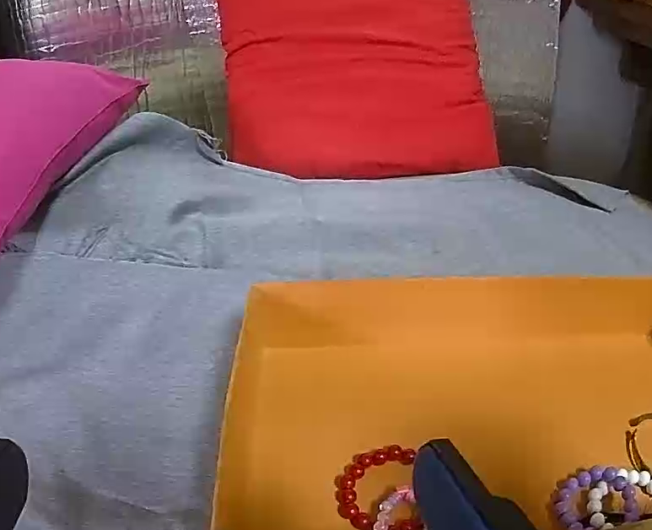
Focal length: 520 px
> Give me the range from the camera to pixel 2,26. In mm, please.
about 744 mm
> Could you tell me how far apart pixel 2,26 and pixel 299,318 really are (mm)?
about 827 mm
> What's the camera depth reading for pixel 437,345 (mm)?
about 383 mm
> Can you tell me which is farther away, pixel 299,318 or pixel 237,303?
pixel 237,303
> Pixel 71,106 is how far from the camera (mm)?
about 496 mm
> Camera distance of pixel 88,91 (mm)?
about 533 mm
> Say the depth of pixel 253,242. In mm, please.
about 502 mm
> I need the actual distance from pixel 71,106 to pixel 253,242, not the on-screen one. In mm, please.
about 252 mm
